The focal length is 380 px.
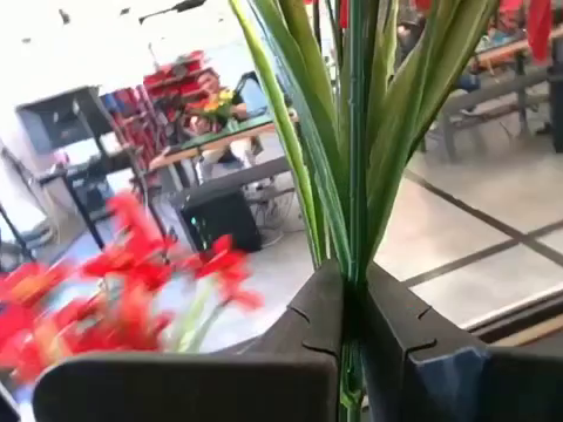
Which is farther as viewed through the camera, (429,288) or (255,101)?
(255,101)

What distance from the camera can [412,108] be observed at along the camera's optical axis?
9.1 cm

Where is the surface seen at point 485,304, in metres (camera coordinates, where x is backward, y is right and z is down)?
(-1.701, 0.957, 0.439)

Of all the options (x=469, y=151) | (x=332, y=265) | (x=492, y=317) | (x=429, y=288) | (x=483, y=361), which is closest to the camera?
(x=483, y=361)

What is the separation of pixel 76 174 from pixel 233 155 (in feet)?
3.966

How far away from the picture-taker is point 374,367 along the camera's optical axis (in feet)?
0.245

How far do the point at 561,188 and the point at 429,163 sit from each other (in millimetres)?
1268

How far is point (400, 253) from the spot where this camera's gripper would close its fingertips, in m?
2.357

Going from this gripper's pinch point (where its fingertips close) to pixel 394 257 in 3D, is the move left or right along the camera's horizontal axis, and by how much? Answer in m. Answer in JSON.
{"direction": "right", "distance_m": 0.688}

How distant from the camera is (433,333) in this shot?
63 mm

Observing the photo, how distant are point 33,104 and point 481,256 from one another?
10.489 ft

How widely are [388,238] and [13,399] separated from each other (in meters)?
2.262

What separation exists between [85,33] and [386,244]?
3.423 metres

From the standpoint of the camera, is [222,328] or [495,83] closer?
[222,328]

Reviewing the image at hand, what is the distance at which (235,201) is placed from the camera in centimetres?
288.7

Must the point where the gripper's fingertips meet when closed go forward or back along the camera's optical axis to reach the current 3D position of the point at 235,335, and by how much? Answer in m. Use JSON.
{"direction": "forward", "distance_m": 2.002}

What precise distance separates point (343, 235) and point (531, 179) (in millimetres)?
3071

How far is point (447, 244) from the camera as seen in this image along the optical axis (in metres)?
2.247

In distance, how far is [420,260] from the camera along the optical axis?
2.194m

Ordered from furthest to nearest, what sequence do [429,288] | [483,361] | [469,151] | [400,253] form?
[469,151]
[400,253]
[429,288]
[483,361]

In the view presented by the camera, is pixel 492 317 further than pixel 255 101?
No

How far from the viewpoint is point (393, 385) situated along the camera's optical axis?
6.3 centimetres

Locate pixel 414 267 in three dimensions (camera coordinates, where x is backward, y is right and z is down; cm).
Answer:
(-214.3, 77.4, 33.0)

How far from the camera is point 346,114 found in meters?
0.091

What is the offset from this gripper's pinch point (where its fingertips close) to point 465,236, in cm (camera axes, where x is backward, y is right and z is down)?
(-215.2, 111.8, 13.6)

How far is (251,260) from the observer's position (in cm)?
287.9

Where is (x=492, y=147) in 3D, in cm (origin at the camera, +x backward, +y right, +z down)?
(-336.3, 195.4, -59.4)
